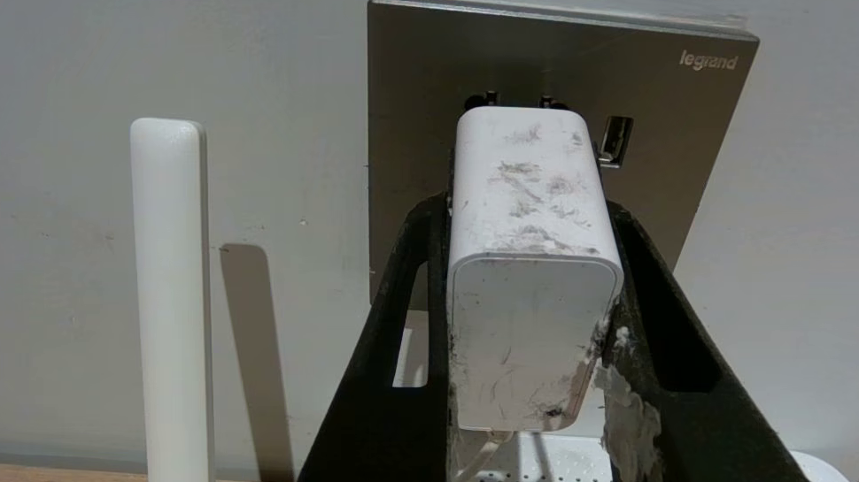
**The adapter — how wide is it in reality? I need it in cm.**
3.1

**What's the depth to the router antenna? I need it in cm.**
12.1

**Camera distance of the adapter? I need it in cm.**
10.2

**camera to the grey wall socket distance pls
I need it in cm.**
14.4

